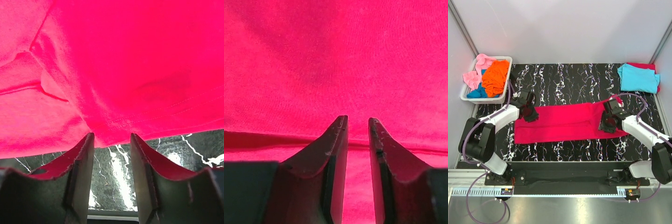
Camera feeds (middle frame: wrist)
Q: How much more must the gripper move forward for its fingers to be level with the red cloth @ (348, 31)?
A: 0.05 m
